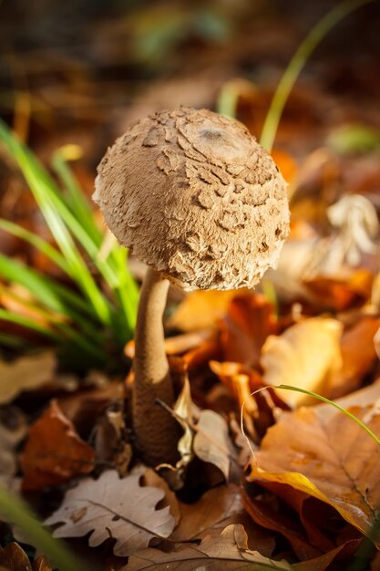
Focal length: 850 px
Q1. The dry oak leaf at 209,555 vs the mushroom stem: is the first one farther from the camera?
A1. no

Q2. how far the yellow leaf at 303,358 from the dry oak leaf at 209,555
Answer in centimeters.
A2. 11.3 cm

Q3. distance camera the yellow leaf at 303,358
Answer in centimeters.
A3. 38.7 cm

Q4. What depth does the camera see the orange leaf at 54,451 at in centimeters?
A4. 36.5 cm

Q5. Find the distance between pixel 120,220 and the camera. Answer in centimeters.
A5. 30.7 cm

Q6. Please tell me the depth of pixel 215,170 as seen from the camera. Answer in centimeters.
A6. 30.6 cm

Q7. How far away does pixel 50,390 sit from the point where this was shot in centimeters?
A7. 41.2 cm

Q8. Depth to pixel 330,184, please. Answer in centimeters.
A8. 55.7 cm

